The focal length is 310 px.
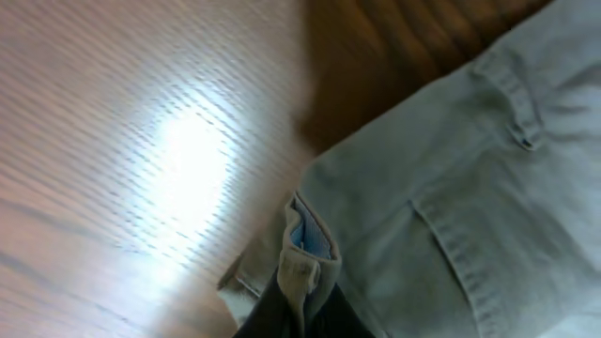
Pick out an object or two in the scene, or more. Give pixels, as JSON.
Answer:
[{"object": "small blue label", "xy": [305, 236]}]

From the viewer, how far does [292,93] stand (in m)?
0.153

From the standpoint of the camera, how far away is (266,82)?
15.0 cm

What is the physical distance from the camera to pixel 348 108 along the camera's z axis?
158mm

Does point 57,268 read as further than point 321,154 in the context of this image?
Yes

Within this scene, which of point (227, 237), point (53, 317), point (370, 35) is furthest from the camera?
point (53, 317)

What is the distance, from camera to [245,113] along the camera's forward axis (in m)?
0.156

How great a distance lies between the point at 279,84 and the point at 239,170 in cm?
5.3

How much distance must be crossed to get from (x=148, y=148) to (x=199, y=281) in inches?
3.95

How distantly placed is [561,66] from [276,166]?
0.513ft

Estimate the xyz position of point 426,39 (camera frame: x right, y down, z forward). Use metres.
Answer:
(0.059, -0.062, 0.145)

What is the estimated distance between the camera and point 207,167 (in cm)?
16.9

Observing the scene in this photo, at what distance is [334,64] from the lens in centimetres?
14.8

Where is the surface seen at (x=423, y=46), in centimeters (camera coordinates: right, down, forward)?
(5.8, -5.9, 14.6)

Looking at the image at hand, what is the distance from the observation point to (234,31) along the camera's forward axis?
0.138 m

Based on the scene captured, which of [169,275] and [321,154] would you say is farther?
[169,275]

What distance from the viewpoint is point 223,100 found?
15.3 centimetres

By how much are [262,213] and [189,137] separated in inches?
2.42
